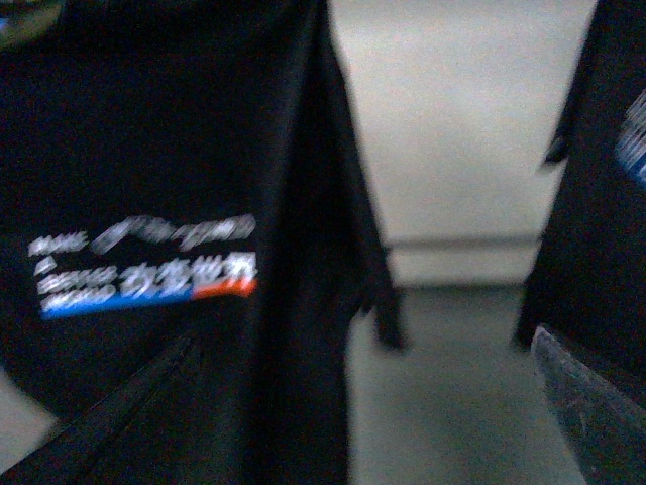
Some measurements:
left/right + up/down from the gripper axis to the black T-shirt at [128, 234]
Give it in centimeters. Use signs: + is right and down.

-17.8, 9.5

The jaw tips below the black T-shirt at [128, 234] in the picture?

yes

